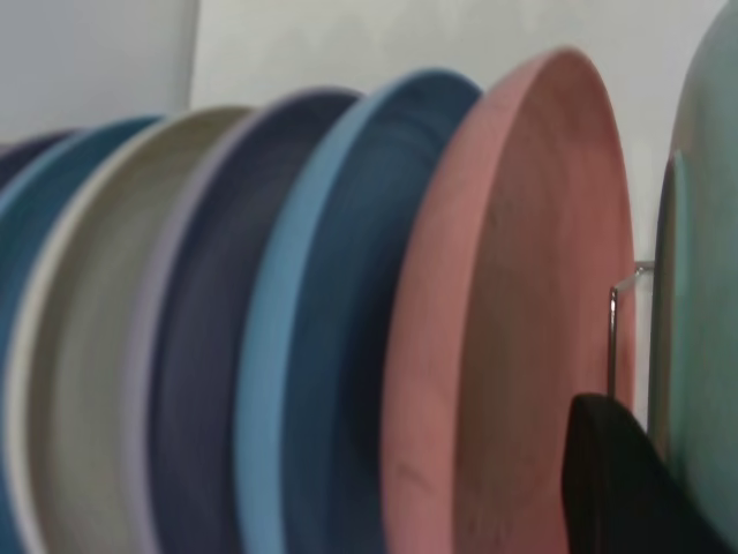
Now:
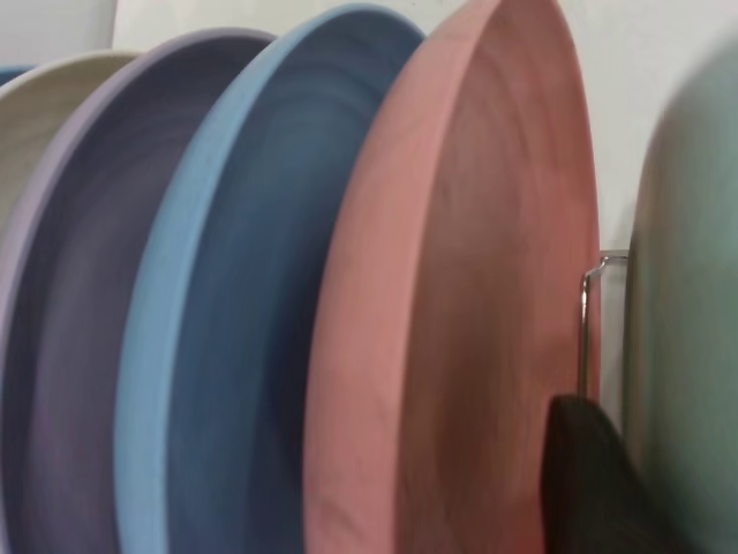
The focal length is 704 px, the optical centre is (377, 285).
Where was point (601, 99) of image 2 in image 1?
[636, 121]
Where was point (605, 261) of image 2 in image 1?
[640, 271]
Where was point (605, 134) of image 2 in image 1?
[641, 152]
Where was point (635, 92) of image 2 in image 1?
[668, 114]
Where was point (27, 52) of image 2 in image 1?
[116, 95]
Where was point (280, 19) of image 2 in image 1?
[341, 58]
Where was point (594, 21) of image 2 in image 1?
[627, 51]
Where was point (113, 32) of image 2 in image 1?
[192, 76]
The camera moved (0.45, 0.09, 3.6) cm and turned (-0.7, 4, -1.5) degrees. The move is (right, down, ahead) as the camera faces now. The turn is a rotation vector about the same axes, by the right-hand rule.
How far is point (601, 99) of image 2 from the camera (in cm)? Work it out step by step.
In image 1: (636, 121)
Lens distortion: small
Without the rotation = (636, 121) rotated by (0.7, -4, 1.5) degrees = (586, 122)
Disparity in y = 122 − 99 = 23 px
Pixels from centre = 122 − 285 = -163 px
Depth = (focal length × move down − pixels from centre × move ahead) ÷ disparity = (704 × 0.09 − (-163) × 3.6) ÷ 23 = (63.36 − (-586.8)) ÷ 23 = 650.16 ÷ 23 = 28.3 cm
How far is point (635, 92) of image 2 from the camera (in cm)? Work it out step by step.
In image 1: (668, 114)
Lens distortion: small
Without the rotation = (668, 114) rotated by (0.7, -4, 1.5) degrees = (617, 116)
Disparity in y = 116 − 92 = 24 px
Pixels from centre = 116 − 285 = -169 px
Depth = (focal length × move down − pixels from centre × move ahead) ÷ disparity = (704 × 0.09 − (-169) × 3.6) ÷ 24 = (63.36 − (-608.4)) ÷ 24 = 671.76 ÷ 24 = 28.0 cm
